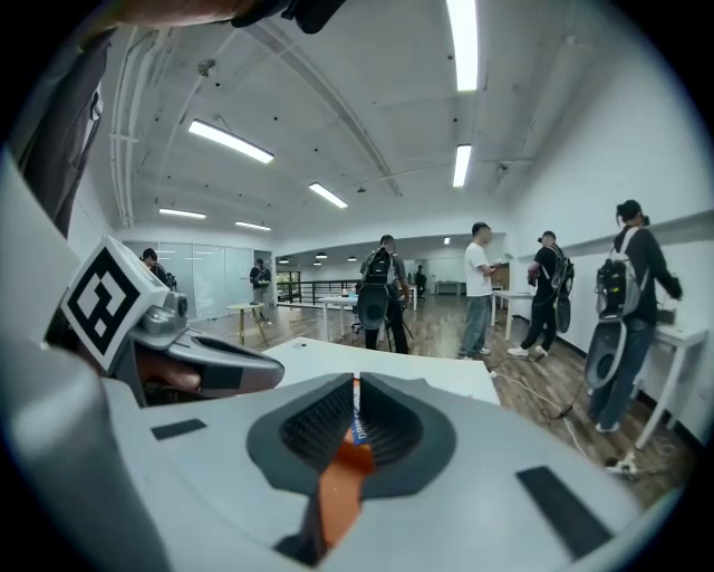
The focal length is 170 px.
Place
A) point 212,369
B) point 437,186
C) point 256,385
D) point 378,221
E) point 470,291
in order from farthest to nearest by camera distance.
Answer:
point 378,221 > point 437,186 > point 470,291 > point 256,385 > point 212,369

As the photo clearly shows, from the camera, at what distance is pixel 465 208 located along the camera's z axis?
3636 mm

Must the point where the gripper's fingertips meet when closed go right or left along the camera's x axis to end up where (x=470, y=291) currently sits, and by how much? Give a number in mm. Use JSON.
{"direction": "right", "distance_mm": 1316}

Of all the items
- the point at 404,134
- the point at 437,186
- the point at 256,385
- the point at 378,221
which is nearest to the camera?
the point at 256,385

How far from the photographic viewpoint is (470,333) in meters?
1.80

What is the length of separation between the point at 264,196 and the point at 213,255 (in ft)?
8.02

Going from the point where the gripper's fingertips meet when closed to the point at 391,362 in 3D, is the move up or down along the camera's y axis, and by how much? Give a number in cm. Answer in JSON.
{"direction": "down", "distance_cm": 19.8}

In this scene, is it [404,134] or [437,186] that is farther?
[437,186]

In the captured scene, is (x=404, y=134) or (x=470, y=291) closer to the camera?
(x=470, y=291)

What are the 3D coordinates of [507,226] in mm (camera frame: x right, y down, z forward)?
(3681, -1575, 3255)

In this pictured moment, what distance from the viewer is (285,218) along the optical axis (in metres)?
5.81

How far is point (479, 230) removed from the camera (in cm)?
175.5

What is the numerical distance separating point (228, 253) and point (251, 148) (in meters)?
4.28

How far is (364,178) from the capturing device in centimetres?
375.2

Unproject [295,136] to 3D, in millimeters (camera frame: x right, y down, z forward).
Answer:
(-1137, -2705, 2275)

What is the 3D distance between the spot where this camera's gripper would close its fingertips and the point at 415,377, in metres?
0.43

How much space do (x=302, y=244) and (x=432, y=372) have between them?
6.04 m

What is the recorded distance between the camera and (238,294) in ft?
16.06

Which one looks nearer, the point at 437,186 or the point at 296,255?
the point at 437,186

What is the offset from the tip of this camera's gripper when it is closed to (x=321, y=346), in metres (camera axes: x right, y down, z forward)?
(-0.154, 0.195, 0.592)

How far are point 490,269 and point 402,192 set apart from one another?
353.2 cm

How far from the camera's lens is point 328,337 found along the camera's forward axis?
265.9cm

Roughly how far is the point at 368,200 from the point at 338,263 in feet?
7.22

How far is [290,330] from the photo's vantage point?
133.56 inches

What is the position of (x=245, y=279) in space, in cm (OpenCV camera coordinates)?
(-388.9, -33.0, 515.7)

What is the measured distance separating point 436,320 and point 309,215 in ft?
16.77

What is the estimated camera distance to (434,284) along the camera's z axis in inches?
212.12
